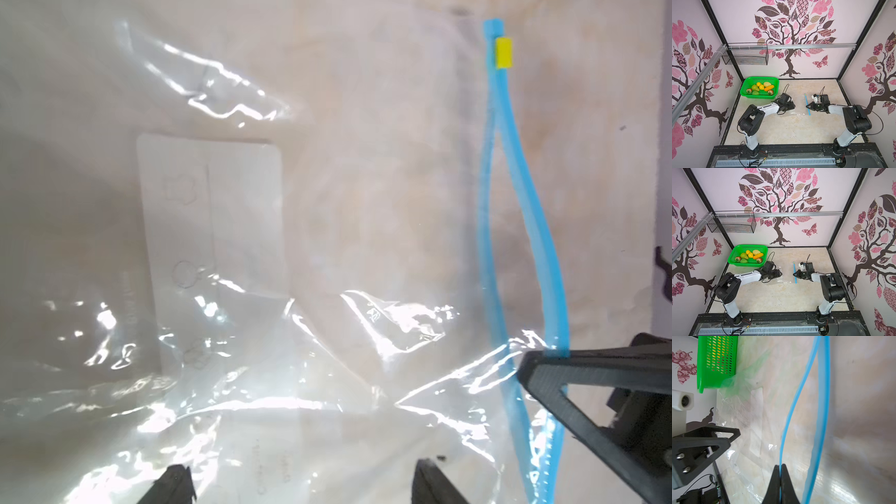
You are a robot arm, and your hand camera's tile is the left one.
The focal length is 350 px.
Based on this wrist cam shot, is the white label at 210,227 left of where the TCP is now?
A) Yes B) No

A)

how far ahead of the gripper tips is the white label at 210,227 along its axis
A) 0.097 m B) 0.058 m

B)

